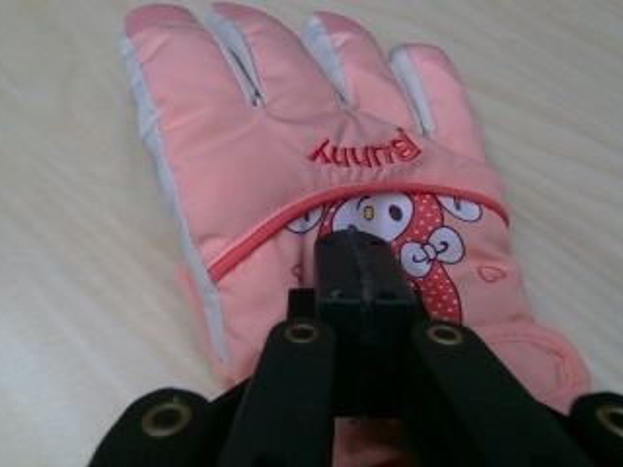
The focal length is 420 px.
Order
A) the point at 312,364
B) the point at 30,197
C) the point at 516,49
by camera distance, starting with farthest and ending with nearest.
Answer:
1. the point at 516,49
2. the point at 30,197
3. the point at 312,364

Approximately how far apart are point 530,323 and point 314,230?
0.060 meters

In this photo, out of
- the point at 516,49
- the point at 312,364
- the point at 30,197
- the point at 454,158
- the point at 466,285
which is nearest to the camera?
the point at 312,364

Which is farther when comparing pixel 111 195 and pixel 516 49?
pixel 516 49

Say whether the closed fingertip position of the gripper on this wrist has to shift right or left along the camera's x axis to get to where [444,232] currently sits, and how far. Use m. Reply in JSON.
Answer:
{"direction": "right", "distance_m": 0.029}

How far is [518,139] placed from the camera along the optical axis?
6.42 inches

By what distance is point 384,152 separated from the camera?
0.403 feet

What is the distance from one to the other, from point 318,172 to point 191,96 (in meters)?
0.041

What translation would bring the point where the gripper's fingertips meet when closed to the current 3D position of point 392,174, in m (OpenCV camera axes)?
(0.015, -0.023, 0.006)

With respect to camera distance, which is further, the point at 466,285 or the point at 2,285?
the point at 2,285

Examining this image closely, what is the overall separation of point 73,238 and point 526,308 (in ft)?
0.479

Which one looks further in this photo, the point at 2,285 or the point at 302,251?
the point at 2,285

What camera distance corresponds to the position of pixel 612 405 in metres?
0.059

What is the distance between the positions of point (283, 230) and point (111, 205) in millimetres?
80

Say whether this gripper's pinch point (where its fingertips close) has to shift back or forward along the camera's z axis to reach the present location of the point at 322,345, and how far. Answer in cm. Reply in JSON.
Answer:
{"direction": "back", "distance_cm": 4.4}

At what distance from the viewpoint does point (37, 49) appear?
177 mm

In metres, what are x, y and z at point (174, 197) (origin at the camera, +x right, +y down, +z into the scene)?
(-0.034, -0.009, 0.104)

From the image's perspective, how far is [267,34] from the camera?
0.138m

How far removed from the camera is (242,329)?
9.7 centimetres

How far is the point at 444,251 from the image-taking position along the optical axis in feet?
0.369

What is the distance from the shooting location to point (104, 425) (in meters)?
0.126

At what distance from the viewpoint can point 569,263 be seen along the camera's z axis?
0.144 metres

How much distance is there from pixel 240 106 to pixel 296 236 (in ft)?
0.136

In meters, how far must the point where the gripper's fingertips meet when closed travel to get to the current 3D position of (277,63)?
0.065

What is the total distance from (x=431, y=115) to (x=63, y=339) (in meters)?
0.143

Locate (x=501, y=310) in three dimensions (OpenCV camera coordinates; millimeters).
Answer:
(48, 19, 107)

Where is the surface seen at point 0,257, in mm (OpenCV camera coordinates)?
(-108, 8, 144)
